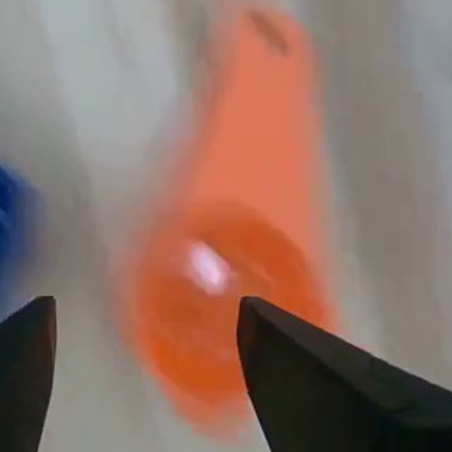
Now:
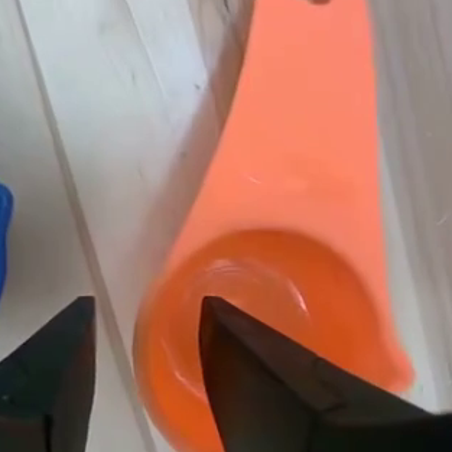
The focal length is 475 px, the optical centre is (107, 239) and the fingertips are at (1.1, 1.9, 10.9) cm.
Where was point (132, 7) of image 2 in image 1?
[132, 44]
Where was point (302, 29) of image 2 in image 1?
[269, 73]
